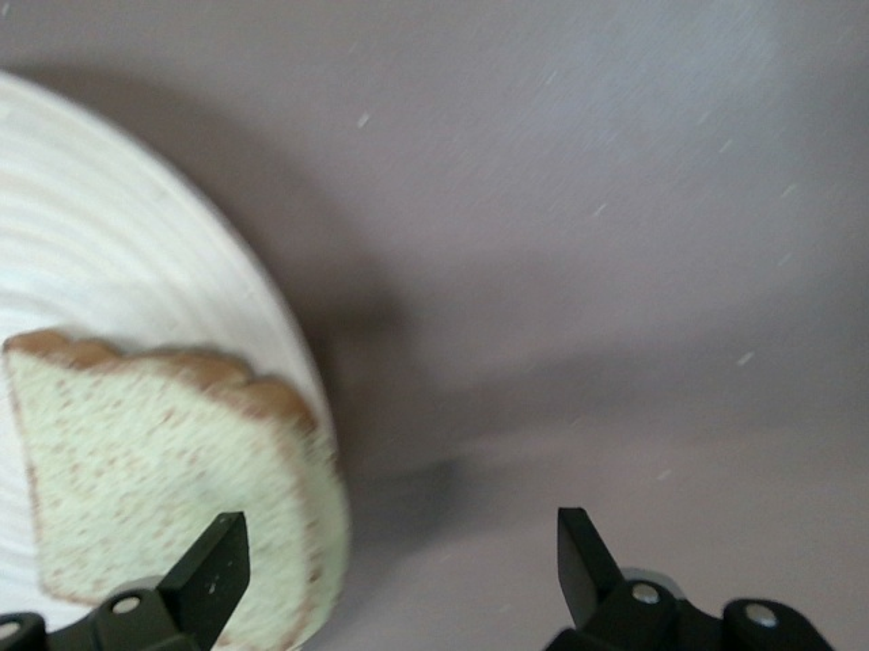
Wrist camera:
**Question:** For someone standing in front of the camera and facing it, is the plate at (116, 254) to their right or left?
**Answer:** Right.

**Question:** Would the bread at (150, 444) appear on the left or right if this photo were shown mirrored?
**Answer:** Right.

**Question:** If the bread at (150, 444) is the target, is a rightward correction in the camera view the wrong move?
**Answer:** Yes.

